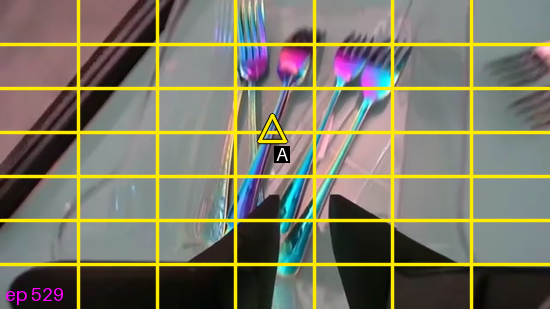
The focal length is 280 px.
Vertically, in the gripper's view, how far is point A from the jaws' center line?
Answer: up by 0.3 centimeters
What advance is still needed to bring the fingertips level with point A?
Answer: ~11.4 centimeters
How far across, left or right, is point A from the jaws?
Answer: left by 1.4 centimeters
